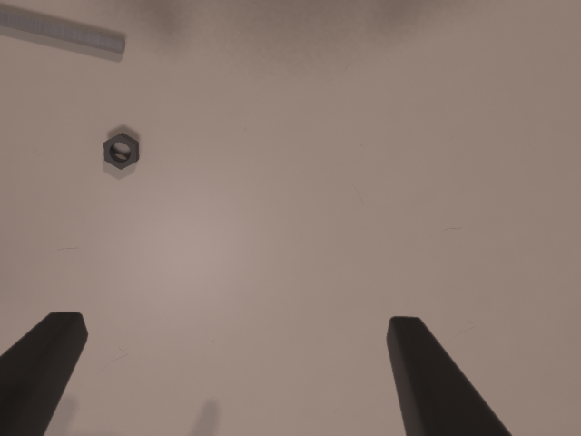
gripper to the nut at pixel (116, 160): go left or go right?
left
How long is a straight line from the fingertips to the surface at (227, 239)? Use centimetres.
12.0cm
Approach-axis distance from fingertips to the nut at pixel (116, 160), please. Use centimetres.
10.6cm
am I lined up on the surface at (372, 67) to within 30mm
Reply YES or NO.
NO
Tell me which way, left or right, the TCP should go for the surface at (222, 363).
left
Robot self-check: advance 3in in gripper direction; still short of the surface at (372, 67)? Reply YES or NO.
YES
